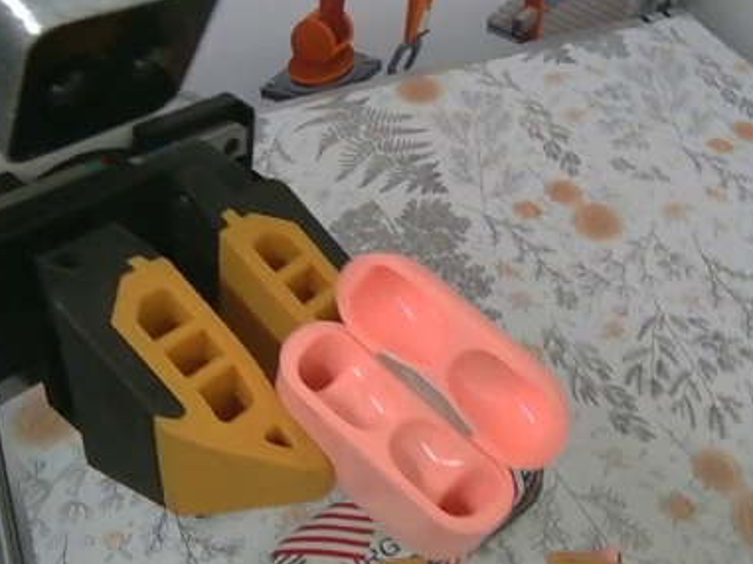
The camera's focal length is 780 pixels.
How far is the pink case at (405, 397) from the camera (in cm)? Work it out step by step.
True span: about 5.6 cm
Edge pixels: (318, 323), (512, 488)
Apparent span = sqrt((512 - 318)^2 + (488 - 323)^2) = 255 px
Depth = focal length * true span / apparent span = 780 * 5.6 / 255 = 17.1 cm
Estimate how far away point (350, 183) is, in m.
0.623
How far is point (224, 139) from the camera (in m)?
0.217
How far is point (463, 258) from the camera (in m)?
0.581
